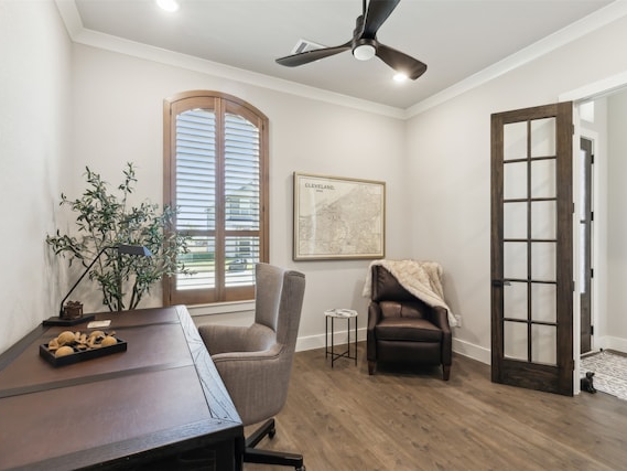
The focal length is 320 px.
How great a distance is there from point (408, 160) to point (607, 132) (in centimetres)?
232

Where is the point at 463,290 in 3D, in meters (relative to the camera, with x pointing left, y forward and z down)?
(-1.70, 3.56, 0.63)

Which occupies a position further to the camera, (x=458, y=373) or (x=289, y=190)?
(x=289, y=190)

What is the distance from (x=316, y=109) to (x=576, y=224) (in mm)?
2850

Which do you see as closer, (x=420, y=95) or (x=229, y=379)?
(x=229, y=379)

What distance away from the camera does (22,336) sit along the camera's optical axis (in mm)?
1696

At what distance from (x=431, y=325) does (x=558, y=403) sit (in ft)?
3.55

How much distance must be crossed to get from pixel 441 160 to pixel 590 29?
1.69m

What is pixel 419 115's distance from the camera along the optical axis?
13.8 feet

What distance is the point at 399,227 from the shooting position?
4.34 metres

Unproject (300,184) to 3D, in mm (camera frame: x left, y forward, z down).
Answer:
(147, 3647, -578)

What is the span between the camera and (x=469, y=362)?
11.0 feet

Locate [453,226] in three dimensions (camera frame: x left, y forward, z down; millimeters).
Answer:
(-1654, 3707, -103)

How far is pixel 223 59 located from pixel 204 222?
162 centimetres

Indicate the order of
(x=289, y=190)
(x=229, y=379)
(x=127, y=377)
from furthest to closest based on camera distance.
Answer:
(x=289, y=190) > (x=229, y=379) > (x=127, y=377)

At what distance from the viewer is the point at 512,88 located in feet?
10.1

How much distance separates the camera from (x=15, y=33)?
5.27 ft

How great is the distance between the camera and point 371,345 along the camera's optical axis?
119 inches

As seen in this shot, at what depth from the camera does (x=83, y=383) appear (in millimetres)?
1124

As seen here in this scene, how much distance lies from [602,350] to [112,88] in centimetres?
582

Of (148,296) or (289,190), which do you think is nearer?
(148,296)

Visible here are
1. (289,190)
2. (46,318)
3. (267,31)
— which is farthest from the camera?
(289,190)

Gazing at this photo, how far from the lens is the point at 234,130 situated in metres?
3.35
